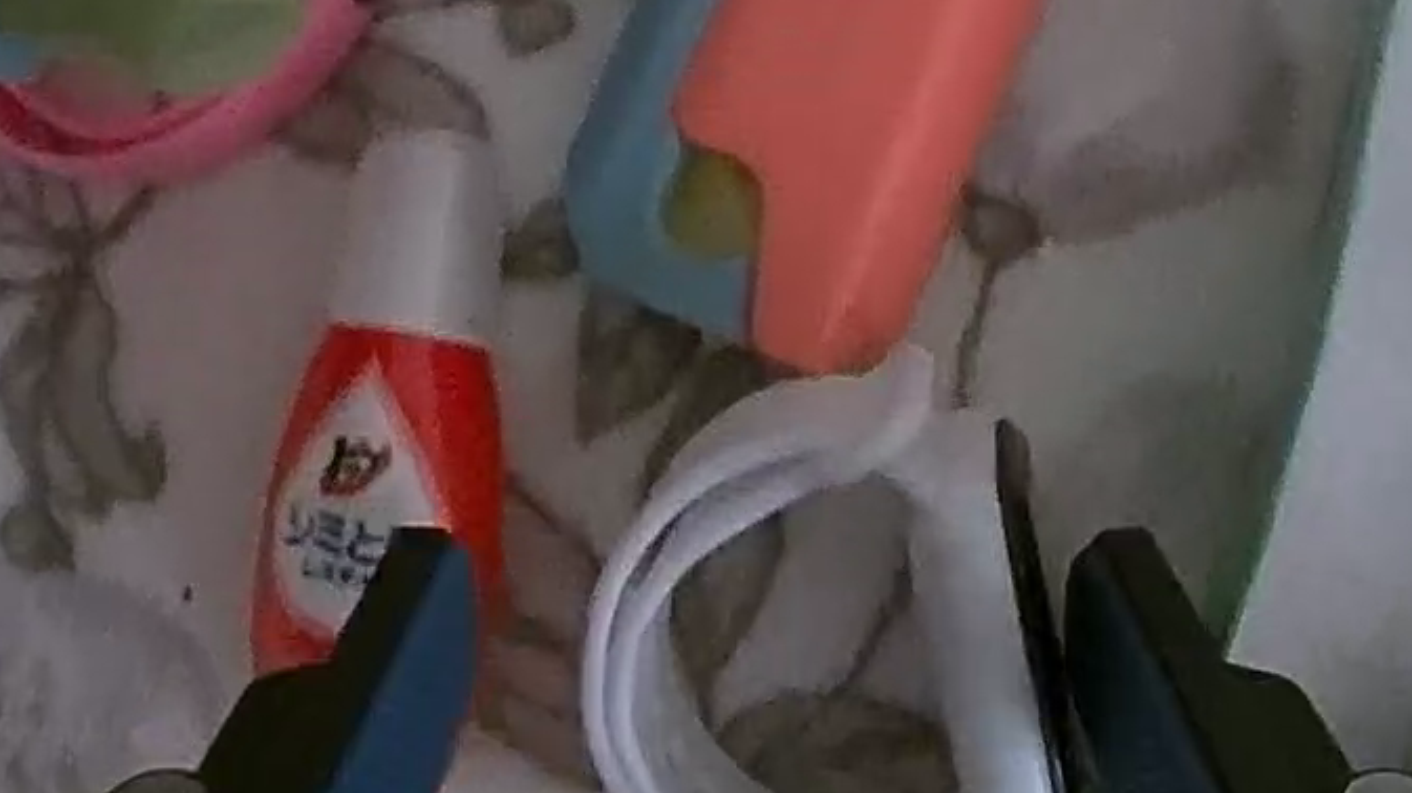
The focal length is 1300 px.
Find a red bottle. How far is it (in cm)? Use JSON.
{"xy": [393, 437], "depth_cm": 13.2}
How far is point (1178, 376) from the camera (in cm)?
14.3
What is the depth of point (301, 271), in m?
0.156
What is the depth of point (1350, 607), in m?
0.133
